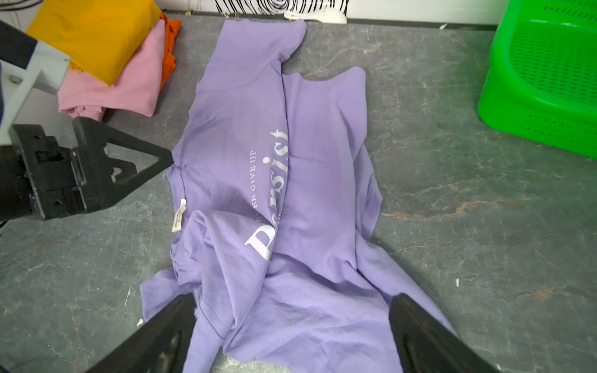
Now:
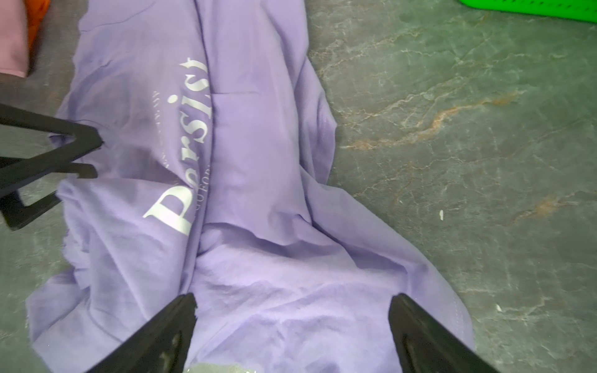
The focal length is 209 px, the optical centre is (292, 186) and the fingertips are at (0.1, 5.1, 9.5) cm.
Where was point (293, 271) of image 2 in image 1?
[343, 304]
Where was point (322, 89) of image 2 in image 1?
[373, 168]
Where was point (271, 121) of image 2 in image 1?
[334, 187]
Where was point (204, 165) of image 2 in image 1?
[278, 209]
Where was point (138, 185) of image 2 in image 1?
[240, 220]
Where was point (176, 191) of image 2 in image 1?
[266, 229]
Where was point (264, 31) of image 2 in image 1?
[336, 122]
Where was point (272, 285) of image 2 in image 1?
[324, 311]
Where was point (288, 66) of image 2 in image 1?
[351, 150]
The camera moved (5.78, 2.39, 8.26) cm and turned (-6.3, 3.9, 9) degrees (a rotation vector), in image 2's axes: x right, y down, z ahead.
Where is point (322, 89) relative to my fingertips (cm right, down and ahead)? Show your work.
Match in image 1: (373, 168)
Lens distortion: small, but non-square pixels can throw off triangulation
Estimated depth ≈ 22.4 cm
Right of the camera ≈ 3.3 cm
Down from the camera ≈ -9.7 cm
Offset = (right, down, depth) − fingertips = (3.3, -9.7, 22.4) − (0.1, 5.1, 9.5) = (3.2, -14.8, 12.9) cm
Is that point where the fingertips would close? no
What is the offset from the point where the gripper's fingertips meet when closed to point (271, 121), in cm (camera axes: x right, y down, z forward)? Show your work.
Match in image 1: (334, 187)
Lens distortion: small
Without the rotation = (334, 187) rotated by (6.3, -3.9, -9) degrees = (318, 159)
Shift in x = 318 − 271 = 47 px
Pixels from centre = 318 − 292 = 26 px
Depth = (focal length × move right − pixels from centre × move ahead) ÷ shift = (209 × 5.78 − 26 × 8.26) ÷ 47 = (1208.02 − 214.76) ÷ 47 = 993.26 ÷ 47 = 21.1 cm
Right of the camera ≈ -2.1 cm
Down from the camera ≈ -6.1 cm
Offset = (right, down, depth) − fingertips = (-2.1, -6.1, 21.1) − (0.1, 5.1, 9.5) = (-2.2, -11.2, 11.6) cm
Is that point where the fingertips would close? no
